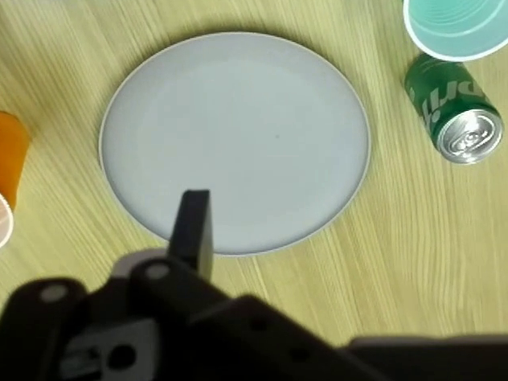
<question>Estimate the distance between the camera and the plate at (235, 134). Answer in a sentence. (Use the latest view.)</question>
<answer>The distance from the camera to the plate at (235, 134) is 57.7 centimeters.</answer>
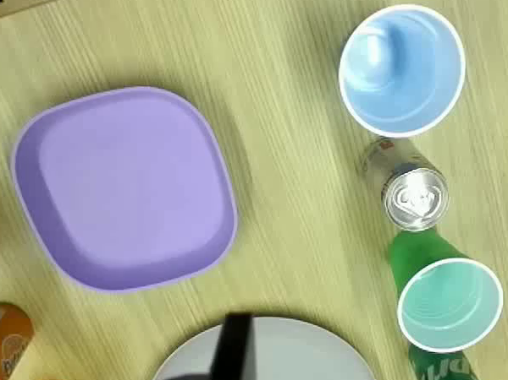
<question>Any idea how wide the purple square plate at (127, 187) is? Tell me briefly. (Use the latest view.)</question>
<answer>The purple square plate at (127, 187) is roughly 18.5 centimeters across.</answer>
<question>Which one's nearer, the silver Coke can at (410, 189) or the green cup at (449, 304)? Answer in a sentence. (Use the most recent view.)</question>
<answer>Between the silver Coke can at (410, 189) and the green cup at (449, 304), the lens is nearest to the silver Coke can.</answer>
